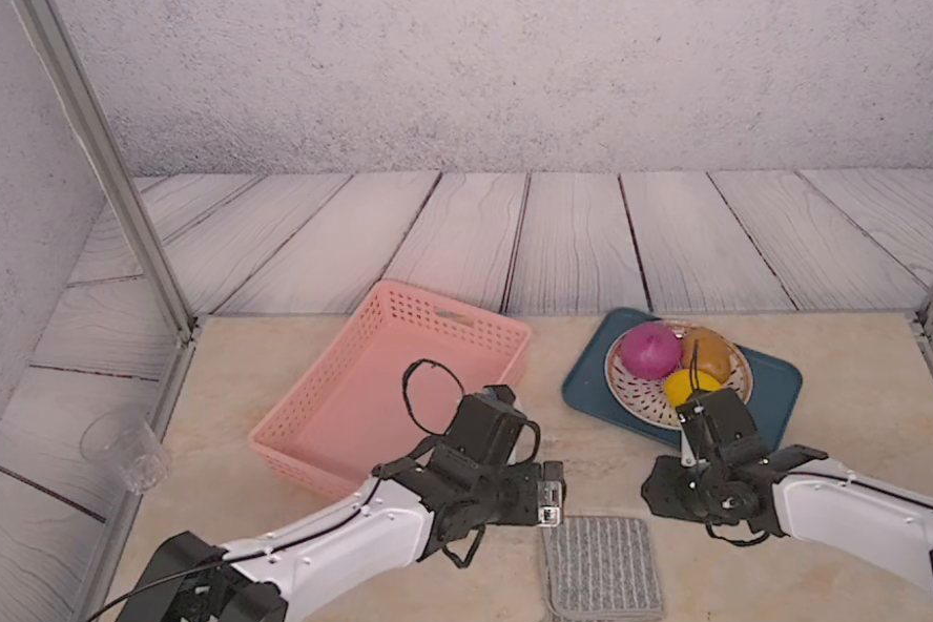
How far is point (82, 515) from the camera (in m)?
0.998
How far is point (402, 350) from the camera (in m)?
1.189
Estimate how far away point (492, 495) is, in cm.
76.4
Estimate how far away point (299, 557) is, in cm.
52.6
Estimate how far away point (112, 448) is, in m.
1.032
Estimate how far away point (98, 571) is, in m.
1.017
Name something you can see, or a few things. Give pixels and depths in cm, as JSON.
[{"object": "purple onion", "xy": [647, 351], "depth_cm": 110.9}, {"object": "teal rectangular tray", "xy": [587, 387], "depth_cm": 114.3}, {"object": "clear plastic cup", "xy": [127, 442], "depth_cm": 104.8}]
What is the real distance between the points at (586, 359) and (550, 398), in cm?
8.1
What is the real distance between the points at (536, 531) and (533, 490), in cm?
19.4
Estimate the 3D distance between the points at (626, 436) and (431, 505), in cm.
50.2
